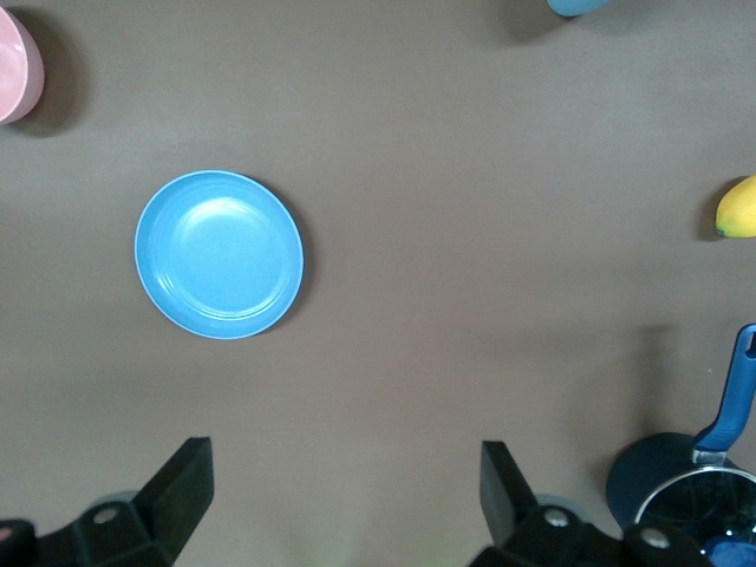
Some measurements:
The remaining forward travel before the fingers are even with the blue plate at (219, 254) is 40 cm.
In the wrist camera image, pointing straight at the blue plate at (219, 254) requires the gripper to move up.
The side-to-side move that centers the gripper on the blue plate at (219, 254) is 18 cm left.
